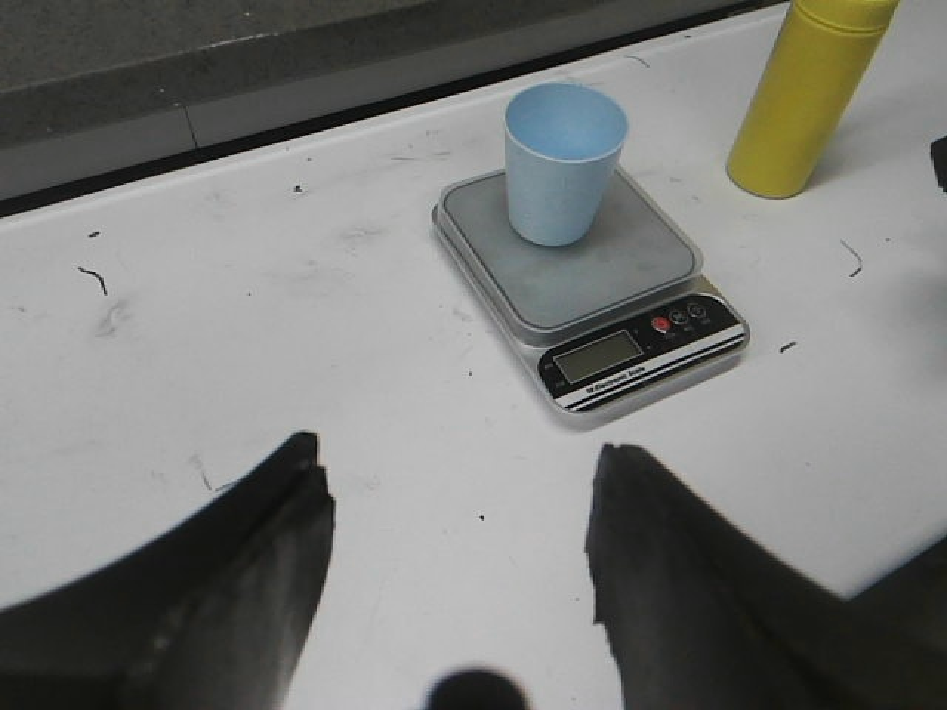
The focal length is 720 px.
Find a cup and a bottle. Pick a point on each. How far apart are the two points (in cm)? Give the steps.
Cup: at (567, 132), depth ≈ 47.4 cm
Bottle: at (826, 40), depth ≈ 47.4 cm
Difference across the image ≈ 17.7 cm
Depth difference = 47.4 - 47.4 = 0.0 cm
Straight-line distance = √(difference across the image² + depth difference²) = √(17.7² + 0.0²) = 17.7 cm
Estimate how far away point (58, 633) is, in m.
0.063
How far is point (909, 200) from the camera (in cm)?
58.4
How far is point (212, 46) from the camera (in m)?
0.511
